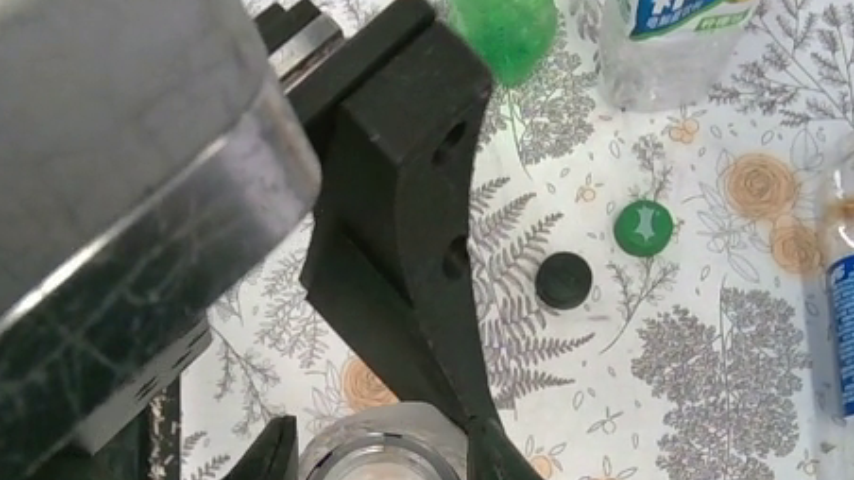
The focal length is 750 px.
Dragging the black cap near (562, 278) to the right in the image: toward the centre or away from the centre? Away from the centre
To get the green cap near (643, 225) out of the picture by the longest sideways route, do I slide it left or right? Left
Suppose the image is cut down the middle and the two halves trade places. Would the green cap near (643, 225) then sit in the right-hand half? No
